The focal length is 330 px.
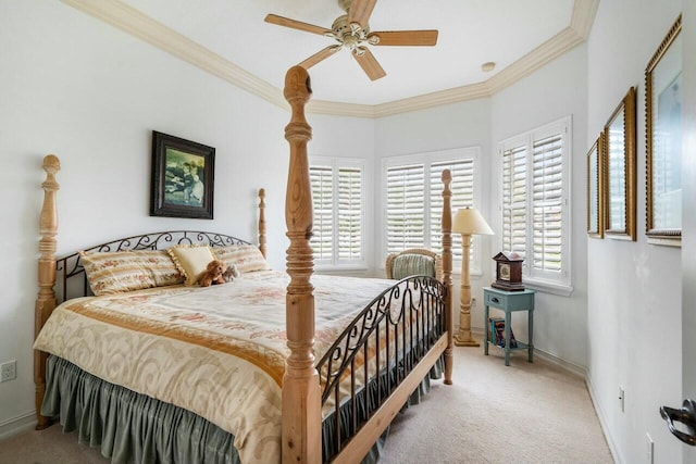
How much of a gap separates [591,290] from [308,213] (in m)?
2.65

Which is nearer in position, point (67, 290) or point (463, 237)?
point (67, 290)

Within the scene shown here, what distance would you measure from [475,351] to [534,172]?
6.42 ft

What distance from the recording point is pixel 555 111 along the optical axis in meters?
3.11

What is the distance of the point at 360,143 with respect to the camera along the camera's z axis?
4.67 metres

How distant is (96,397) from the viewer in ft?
5.62

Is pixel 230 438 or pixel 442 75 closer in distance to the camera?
pixel 230 438

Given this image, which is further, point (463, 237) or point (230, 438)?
point (463, 237)

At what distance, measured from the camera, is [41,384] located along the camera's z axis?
2.08 metres

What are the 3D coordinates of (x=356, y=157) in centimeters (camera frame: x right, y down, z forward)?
(12, -107, 465)

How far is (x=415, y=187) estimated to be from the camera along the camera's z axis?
439 centimetres

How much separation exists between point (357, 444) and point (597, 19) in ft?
10.5

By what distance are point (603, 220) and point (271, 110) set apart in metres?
3.58

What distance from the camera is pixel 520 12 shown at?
2.67m

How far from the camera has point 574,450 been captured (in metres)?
1.87

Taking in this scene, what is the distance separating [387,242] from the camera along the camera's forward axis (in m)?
4.58

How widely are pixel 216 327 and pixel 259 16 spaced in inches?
101

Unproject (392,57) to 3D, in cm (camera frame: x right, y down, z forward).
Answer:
(45, -180, 336)

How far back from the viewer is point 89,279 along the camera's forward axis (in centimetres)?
213

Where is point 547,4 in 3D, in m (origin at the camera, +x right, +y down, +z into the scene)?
(1.58, -1.79, 2.58)

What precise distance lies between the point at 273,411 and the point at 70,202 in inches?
89.5

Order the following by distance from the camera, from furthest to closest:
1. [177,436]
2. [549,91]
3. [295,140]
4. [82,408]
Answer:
[549,91] → [82,408] → [177,436] → [295,140]

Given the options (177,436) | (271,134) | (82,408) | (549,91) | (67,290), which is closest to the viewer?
(177,436)
